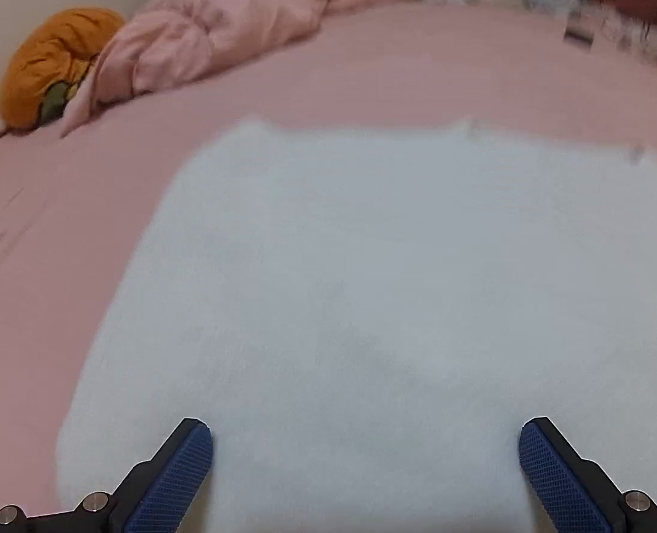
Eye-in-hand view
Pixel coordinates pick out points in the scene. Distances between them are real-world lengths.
the spot at (526, 265) to the spot at (534, 229) straight line	3 centimetres
distance from camera to the spot at (562, 393)	11 centimetres
pixel of the pink bed sheet	(424, 70)
